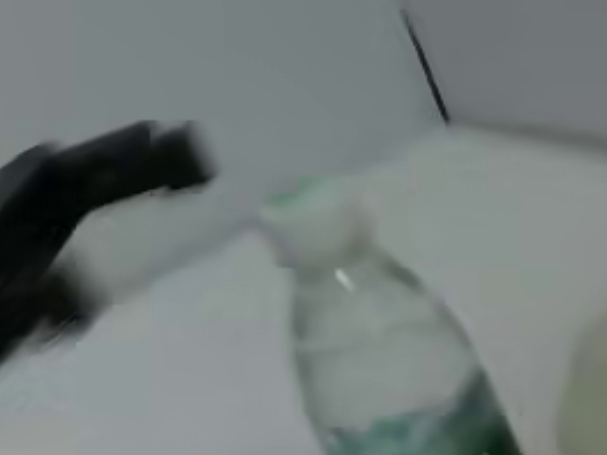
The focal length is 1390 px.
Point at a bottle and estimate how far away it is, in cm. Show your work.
Pixel: (400, 405)
Edges: (321, 439), (476, 361)
Apparent span = √((476 - 321)² + (439 - 361)²) = 174 px
Physical span ≈ 5.5 cm
Depth = focal length · physical span / apparent span = 1390 · 5.5 / 174 = 43.9 cm
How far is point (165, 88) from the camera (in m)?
0.931
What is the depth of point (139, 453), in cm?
74.6
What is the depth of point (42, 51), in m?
0.893
